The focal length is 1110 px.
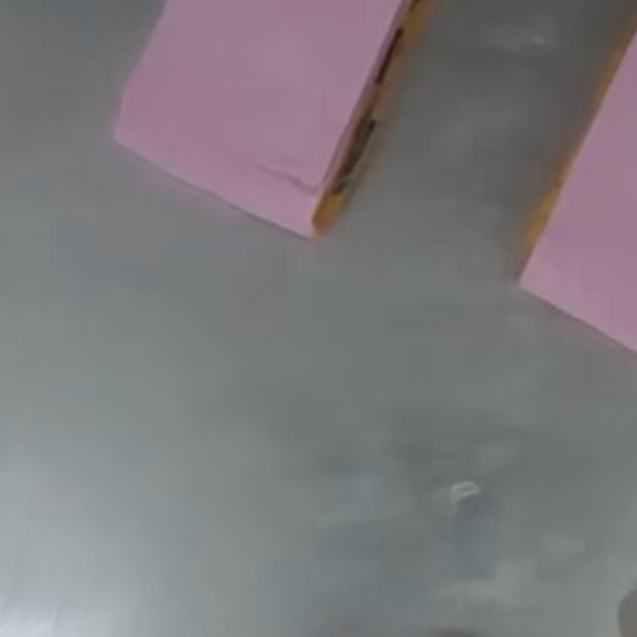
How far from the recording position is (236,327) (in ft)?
0.966

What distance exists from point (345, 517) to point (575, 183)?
104mm

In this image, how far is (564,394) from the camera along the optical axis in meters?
0.288

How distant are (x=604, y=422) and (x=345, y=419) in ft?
0.225

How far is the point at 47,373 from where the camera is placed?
0.286 m

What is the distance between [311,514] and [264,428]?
0.026 metres

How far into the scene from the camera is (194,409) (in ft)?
0.958

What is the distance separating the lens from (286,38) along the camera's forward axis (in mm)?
283

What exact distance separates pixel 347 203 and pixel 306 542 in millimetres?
90

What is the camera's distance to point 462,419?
0.953 feet

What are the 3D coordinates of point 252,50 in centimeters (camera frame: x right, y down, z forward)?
(-1.6, -6.6, 28.4)

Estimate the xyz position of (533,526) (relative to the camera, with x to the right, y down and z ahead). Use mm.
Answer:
(56, 54, 284)

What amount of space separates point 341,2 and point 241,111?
3.6cm

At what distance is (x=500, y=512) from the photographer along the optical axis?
0.934 feet

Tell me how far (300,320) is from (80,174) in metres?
0.067

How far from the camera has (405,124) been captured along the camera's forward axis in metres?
0.297

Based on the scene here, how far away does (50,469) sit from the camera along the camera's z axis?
0.936ft

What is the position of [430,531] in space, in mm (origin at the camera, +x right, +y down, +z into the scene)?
(29, 56, 287)
